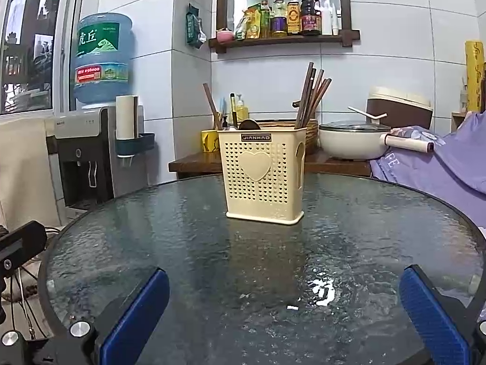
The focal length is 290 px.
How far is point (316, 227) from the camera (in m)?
0.472
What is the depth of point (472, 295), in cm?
25.4
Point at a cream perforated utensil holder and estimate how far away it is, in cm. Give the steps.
Position in the image: (261, 163)
Edge pixels: (259, 220), (262, 130)
Size in pixels = √((262 - 259)² + (220 - 130)²) = 90 px
Actual size ≈ 15.5 cm
Distance from the camera = focal length · actual size / size in pixels = 290 · 15.5 / 90 = 49.9 cm
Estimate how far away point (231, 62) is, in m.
1.448
